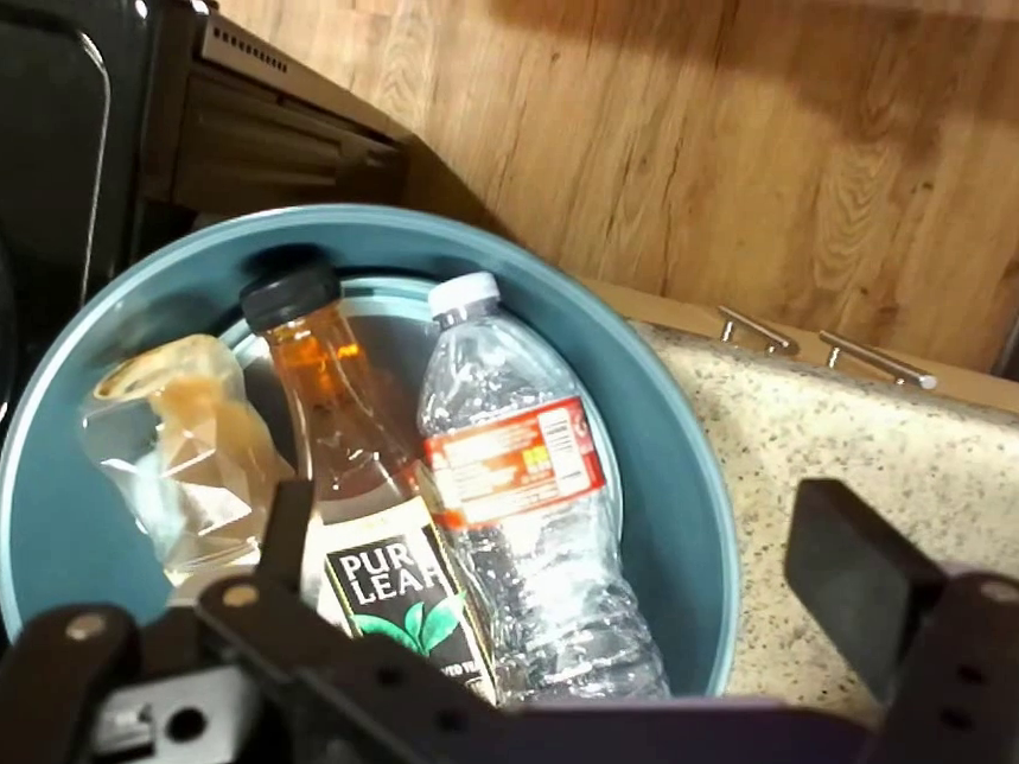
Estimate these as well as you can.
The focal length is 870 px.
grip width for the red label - 3.5 cm.
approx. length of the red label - 5.9 cm.
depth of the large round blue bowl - 37.9 cm.
